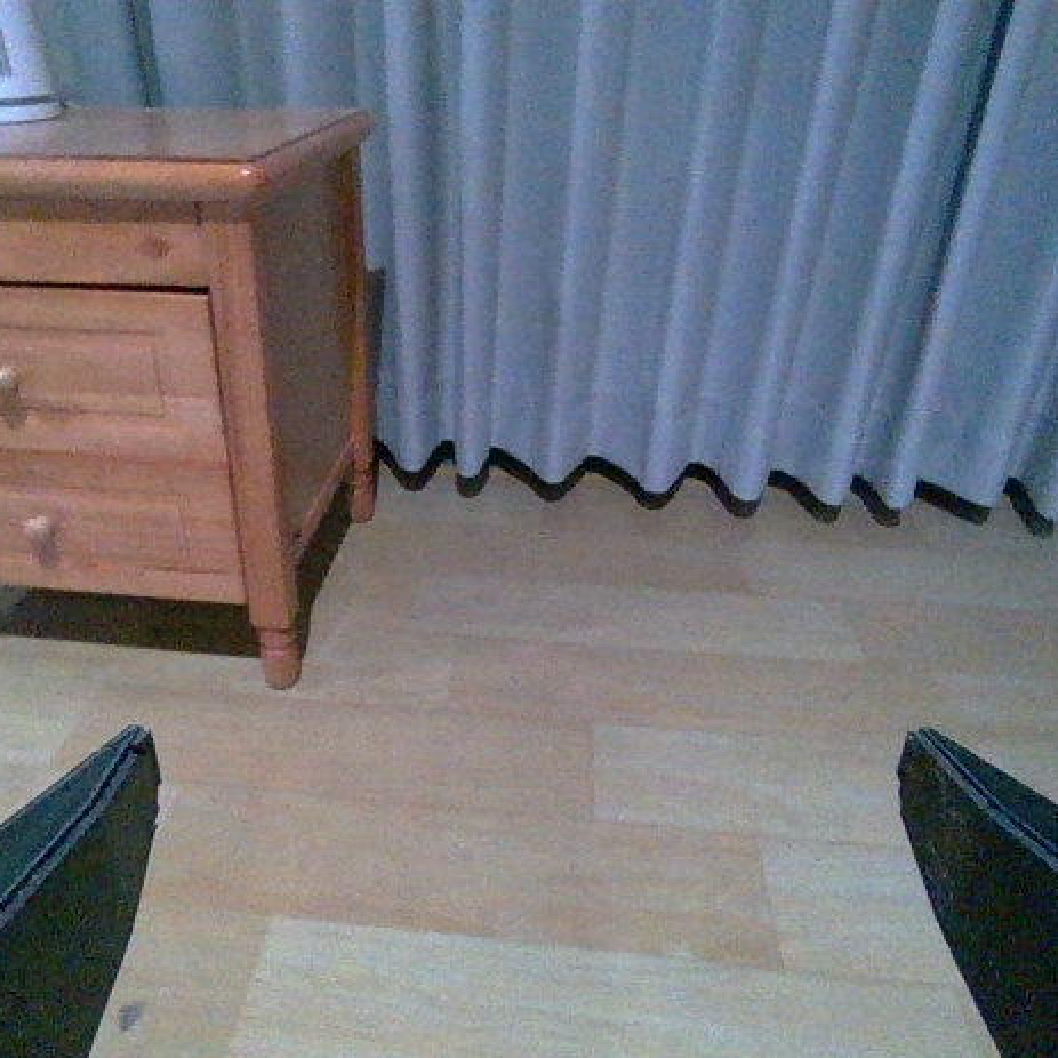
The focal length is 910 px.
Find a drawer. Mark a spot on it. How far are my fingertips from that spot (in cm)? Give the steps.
Where the fingertips would meet: pixel (520, 763), depth ≈ 10.0 cm
Drawer: pixel (3, 366), depth ≈ 76.8 cm
Ahead = object depth - fingertip depth = 76.8 - 10.0 = 66.8 cm
Right of the fingertips ≈ -38.6 cm
Down from the fingertips ≈ -18.6 cm
Total distance = √(ahead² + right² + down²) = √(66.8² + (-38.6)² + (-18.6)²) = 79.4 cm
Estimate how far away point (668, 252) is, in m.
1.064
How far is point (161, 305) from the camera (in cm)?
72.9
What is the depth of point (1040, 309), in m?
1.047
